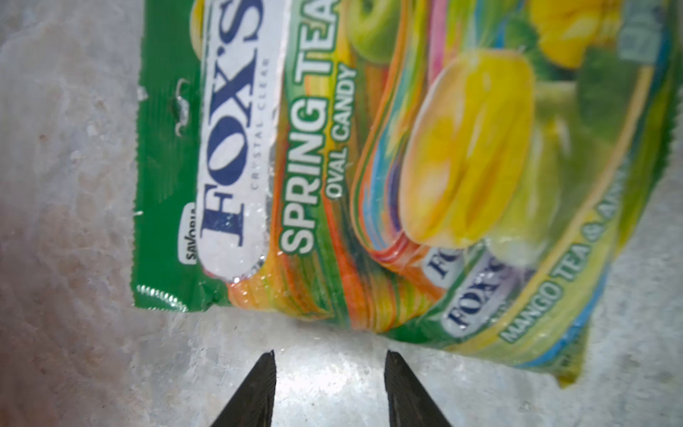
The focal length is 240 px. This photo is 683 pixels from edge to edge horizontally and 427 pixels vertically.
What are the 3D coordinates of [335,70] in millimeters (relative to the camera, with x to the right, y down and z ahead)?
(2, -45, 73)

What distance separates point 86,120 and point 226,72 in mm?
96

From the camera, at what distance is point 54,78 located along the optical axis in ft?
0.391

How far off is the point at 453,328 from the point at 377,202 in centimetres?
4.5

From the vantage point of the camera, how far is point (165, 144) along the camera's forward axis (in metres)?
0.086

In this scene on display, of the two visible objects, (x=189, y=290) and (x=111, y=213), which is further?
(x=111, y=213)

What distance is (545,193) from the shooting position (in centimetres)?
6.6

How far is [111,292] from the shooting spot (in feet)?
0.414

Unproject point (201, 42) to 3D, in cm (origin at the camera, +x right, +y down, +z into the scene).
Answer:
(-4.3, -5.9, 8.0)

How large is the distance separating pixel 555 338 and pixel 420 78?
0.084 m

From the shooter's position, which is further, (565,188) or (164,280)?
(164,280)

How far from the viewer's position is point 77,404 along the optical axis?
13.7cm

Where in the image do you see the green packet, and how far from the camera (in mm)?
(332,166), 77 mm

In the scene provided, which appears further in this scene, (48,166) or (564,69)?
(48,166)

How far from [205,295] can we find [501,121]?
4.41 inches

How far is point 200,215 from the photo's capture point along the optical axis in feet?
0.279

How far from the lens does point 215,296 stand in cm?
9.2

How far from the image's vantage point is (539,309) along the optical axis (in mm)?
71
